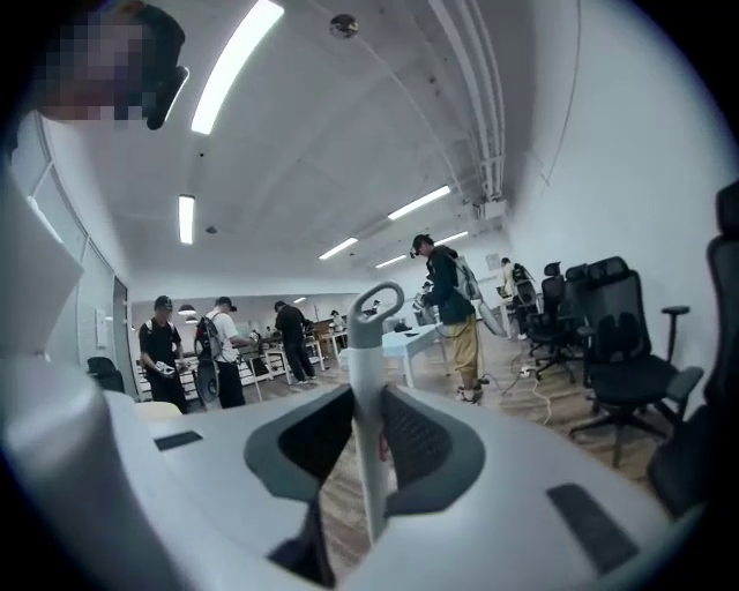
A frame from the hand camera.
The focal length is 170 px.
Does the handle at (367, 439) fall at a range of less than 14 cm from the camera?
yep
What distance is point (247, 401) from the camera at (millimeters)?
2414 mm
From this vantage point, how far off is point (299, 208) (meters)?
3.361 m
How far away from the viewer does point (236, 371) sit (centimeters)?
158.4 cm
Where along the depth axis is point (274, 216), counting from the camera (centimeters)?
334.8 cm
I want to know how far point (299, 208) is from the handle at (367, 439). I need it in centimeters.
417.1 cm
